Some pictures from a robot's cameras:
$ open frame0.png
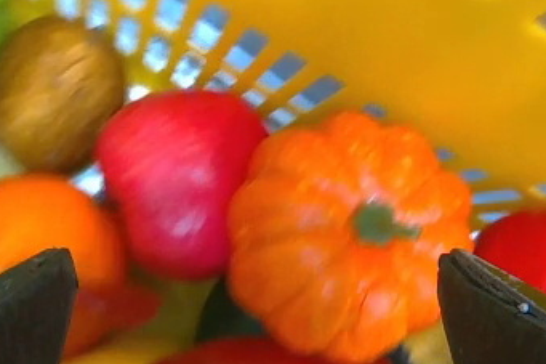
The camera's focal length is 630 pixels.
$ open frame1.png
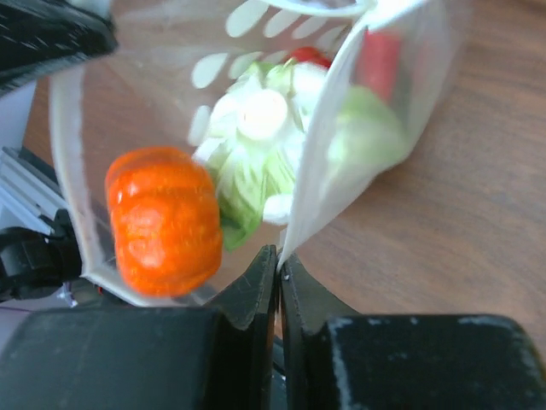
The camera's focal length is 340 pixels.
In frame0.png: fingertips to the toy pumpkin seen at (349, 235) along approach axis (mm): 26
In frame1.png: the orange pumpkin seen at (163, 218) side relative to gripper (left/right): left
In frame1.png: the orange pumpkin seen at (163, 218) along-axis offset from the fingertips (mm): 11
